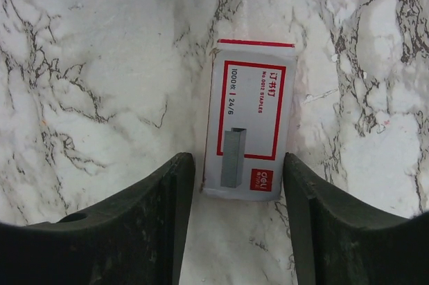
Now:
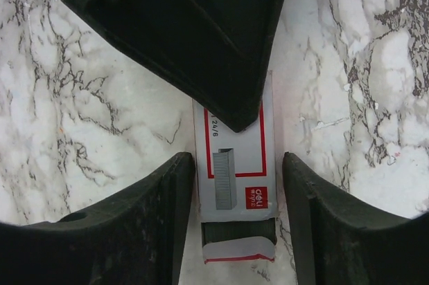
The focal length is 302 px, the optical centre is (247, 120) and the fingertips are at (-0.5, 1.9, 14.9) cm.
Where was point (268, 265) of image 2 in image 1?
[266, 237]
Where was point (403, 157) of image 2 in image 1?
[392, 124]
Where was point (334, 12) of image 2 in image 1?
out of view
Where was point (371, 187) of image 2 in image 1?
[361, 156]
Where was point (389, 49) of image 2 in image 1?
[377, 15]
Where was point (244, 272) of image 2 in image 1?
[242, 245]
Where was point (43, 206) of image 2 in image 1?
[36, 199]
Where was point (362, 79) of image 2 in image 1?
[350, 49]
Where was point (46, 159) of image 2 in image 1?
[33, 153]
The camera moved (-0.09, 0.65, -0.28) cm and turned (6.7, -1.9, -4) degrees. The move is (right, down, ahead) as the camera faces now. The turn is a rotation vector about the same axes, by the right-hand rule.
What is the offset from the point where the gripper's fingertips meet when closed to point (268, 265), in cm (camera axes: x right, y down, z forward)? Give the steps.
In image 1: (266, 237)
Lens distortion: small, but there's too little parallax to triangulate reliably
Depth ≈ 15.5 cm
Right of the camera = (x - centre x) × depth / focal length = (268 - 247) × 15.5 / 302 = 1.1 cm
Down from the camera = (y - centre y) × depth / focal length = (265 - 120) × 15.5 / 302 = 7.4 cm
Offset = (right, down, depth) - fingertips = (1.1, 7.4, 15.5) - (-0.5, 1.9, 14.9) = (1.6, 5.5, 0.6) cm
Would the fingertips close on that exact spot? no
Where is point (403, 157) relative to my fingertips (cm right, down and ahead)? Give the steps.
In image 1: (392, 124)
Lens distortion: small
Corrected for the turn = (392, 124) rotated by (-6.7, 1.9, 4) degrees = (404, 171)
Shift in y = 171 - 157 = 14 px
Pixels from centre = 171 - 120 = 51 px
Depth = (focal length × move down - pixels from centre × move ahead) / shift = (302 × 0.65 - 51 × (-0.28)) / 14 = (196.3 - (-14.28)) / 14 = 210.58 / 14 = 15.0 cm
Right of the camera = (x - centre x) × depth / focal length = (403 - 247) × 15.0 / 302 = 7.7 cm
Down from the camera = (y - centre y) × depth / focal length = (157 - 120) × 15.0 / 302 = 1.8 cm
Offset = (right, down, depth) - fingertips = (7.7, 1.8, 15.0) - (-0.5, 1.9, 14.9) = (8.2, -0.1, 0.1) cm
Would the fingertips close on that exact spot? no
